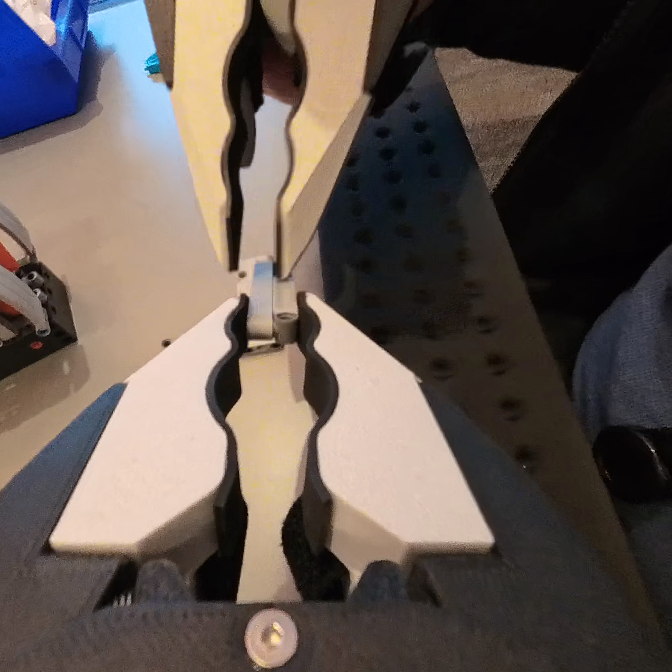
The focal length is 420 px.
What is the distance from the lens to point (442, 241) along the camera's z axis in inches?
9.41

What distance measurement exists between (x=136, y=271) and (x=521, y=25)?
0.272 meters

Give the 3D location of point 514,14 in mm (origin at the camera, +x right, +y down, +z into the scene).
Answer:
(93, -173, 250)

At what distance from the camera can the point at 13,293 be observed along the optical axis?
0.197m

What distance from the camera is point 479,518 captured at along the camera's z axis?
0.229 feet

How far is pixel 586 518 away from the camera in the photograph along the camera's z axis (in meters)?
0.168

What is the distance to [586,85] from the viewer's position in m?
0.245

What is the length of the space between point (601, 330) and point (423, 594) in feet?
0.839

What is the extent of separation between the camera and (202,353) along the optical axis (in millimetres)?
100

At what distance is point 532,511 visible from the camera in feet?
0.236

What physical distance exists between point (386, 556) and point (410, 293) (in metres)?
0.171

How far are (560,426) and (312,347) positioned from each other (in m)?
0.128

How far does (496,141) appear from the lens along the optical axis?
4.535ft

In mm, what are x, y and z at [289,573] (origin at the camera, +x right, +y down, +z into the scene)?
(-21, 103, 181)

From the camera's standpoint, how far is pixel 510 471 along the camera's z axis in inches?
3.10

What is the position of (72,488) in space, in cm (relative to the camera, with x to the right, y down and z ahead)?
(-4.4, 2.5, 6.5)
